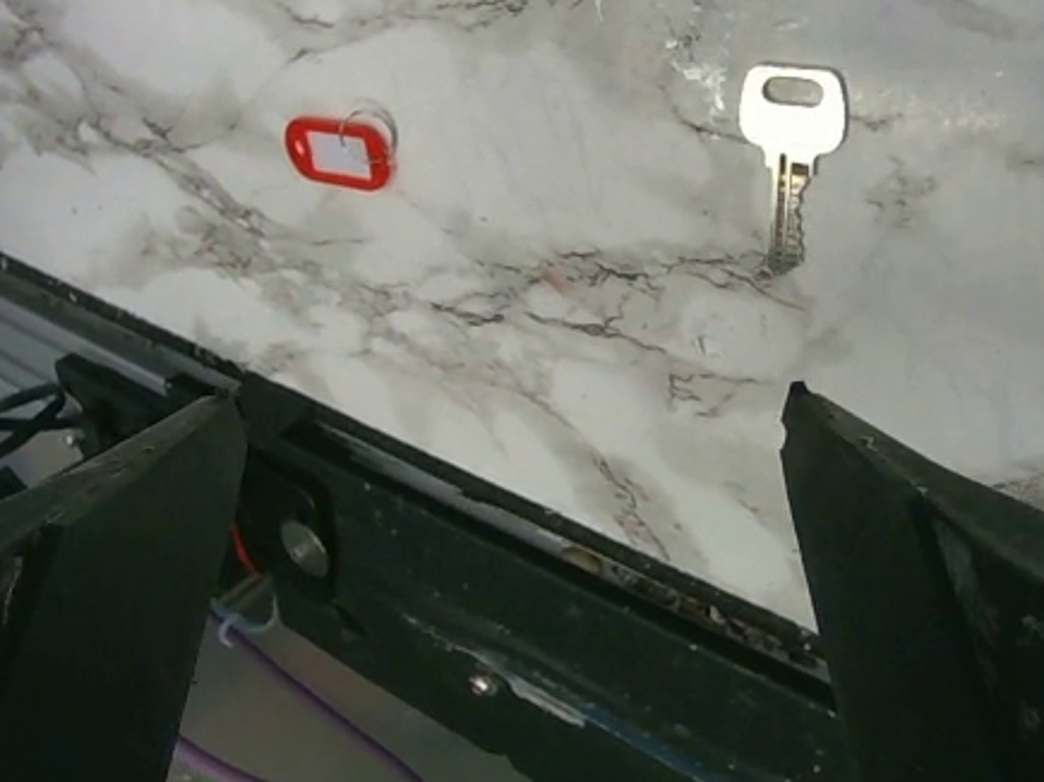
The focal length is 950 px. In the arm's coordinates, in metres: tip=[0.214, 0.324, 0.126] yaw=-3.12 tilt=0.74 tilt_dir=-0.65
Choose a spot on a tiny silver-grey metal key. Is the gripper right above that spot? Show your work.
Tiny silver-grey metal key: at (795, 135)
Going straight down, the gripper lands at: (787, 213)
Error right in the image ≈ 0.000 m
Error up in the image ≈ 0.020 m
Image right, in the arm's axes = (cos(yaw), sin(yaw)) = (cos(-3.12), sin(-3.12)) = (-1.000, -0.022)
Image up, in the arm's axes = (-sin(yaw), cos(yaw)) = (0.022, -1.000)
Move = error right × image right + error up × image up = 0.000 × (-1.000, -0.022) + 0.020 × (0.022, -1.000) = (0.000, -0.020) m
Goal = tip + move = (0.214, 0.324) + (0.000, -0.020) = (0.214, 0.304) m
Length of the move = √(0.000² + (-0.020)²) = 0.02000 m
Lined up (within 0.02 m)? 0.02000 ≥ 0.02, so no
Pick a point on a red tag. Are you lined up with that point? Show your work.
Red tag: at (337, 152)
Going straight down, the gripper lands at: (787, 213)
Error right in the image ≈ -0.155 m
Error up in the image ≈ -0.008 m (measured parallel to the ground, though from here the point appears above the landing spot)
Image right, in the arm's axes = (cos(yaw), sin(yaw)) = (cos(-3.12), sin(-3.12)) = (-1.000, -0.022)
Image up, in the arm's axes = (-sin(yaw), cos(yaw)) = (0.022, -1.000)
Move = error right × image right + error up × image up = -0.155 × (-1.000, -0.022) + (-0.008) × (0.022, -1.000) = (0.155, 0.011) m
Goal = tip + move = (0.214, 0.324) + (0.155, 0.011) = (0.369, 0.335) m
Length of the move = √(0.155² + 0.011²) = 0.155 m
Lined up (within 0.02 m)? 0.155 ≥ 0.02, so no
